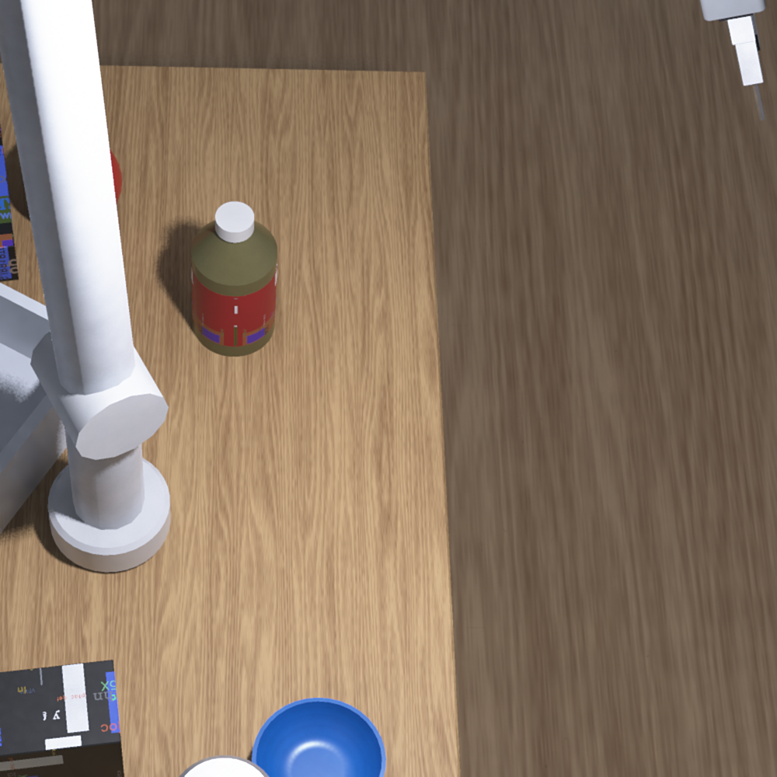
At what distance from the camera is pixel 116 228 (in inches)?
54.24

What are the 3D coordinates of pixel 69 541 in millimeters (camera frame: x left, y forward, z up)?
(240, 1656, -115)

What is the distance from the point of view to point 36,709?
151.0cm

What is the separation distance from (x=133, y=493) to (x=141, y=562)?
0.232ft

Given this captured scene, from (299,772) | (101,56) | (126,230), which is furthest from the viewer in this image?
(101,56)

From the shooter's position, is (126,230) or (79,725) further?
(126,230)

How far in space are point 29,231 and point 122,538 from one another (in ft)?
1.076

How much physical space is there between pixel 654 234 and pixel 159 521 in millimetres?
1134

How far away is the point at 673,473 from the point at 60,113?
52.89 inches

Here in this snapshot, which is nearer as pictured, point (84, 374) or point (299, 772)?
point (84, 374)

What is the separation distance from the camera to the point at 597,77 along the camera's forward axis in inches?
109.40

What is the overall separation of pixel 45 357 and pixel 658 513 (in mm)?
1067

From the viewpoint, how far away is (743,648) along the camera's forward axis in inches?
92.59

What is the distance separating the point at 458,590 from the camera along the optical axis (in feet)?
7.770

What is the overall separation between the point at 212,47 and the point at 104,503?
124.9cm

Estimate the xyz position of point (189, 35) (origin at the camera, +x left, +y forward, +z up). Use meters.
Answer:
(0.251, 2.774, 0.445)

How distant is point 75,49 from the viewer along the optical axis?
121.1cm

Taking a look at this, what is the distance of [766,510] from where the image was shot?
2.447m

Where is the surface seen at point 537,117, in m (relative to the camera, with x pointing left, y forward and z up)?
(-0.185, 2.736, 0.337)

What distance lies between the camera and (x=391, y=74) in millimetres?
1970

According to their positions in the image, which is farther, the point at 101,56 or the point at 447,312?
the point at 101,56

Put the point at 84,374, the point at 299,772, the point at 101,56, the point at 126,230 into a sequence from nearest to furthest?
the point at 84,374
the point at 299,772
the point at 126,230
the point at 101,56

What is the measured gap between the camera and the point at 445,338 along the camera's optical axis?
2546mm
